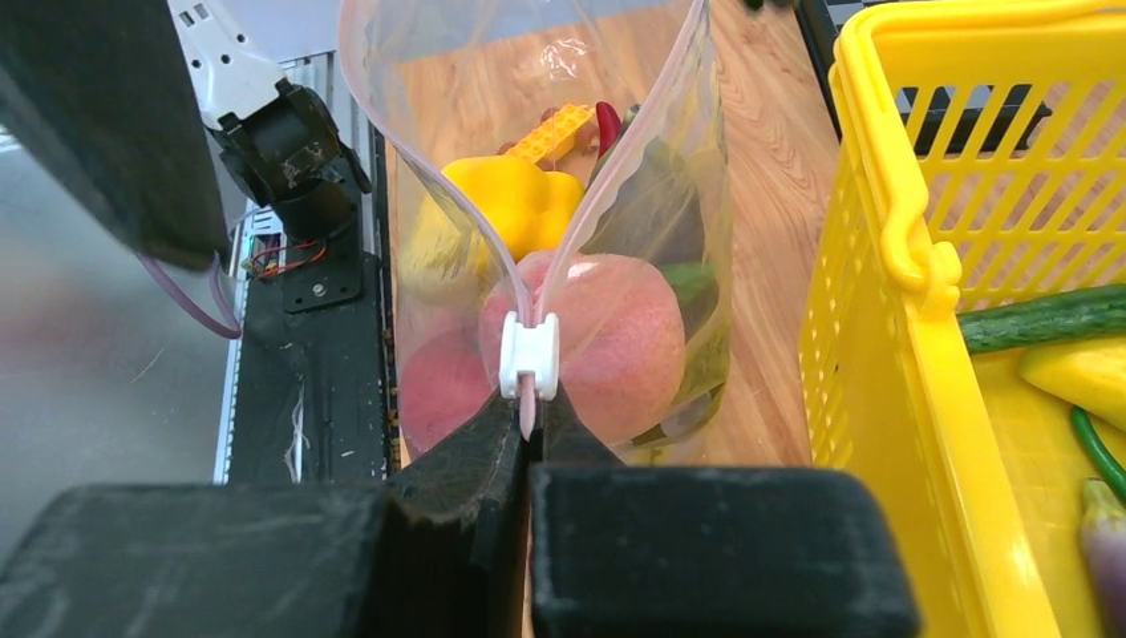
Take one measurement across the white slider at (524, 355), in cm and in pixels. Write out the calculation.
True span ≈ 1.0 cm
Endpoints: (501, 354), (558, 358)
Span in the image = sqrt((558 - 501)^2 + (358 - 354)^2) = 57 px
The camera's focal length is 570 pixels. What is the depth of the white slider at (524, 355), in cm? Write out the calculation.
Depth = focal length * true span / span in the image = 570 * 1.0 / 57 = 10.0 cm
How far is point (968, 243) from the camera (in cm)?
33.2
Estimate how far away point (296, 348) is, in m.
0.473
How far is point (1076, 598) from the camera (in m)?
0.320
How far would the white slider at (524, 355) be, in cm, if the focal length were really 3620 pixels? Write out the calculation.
Depth = focal length * true span / span in the image = 3620 * 1.0 / 57 = 63.5 cm
